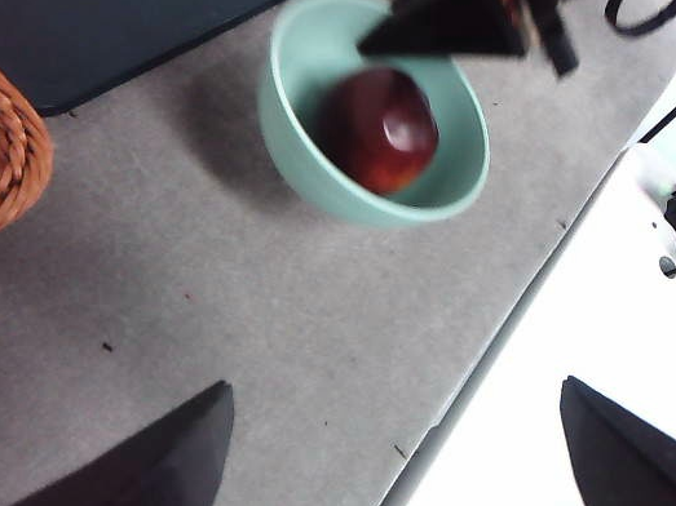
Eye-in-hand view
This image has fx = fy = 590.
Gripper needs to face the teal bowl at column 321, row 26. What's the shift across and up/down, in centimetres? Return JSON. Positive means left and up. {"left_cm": 4.0, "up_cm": 7.5}
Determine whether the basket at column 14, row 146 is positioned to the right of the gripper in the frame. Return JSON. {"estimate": false}
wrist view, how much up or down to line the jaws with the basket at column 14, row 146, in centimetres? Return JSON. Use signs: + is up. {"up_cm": 3.0}
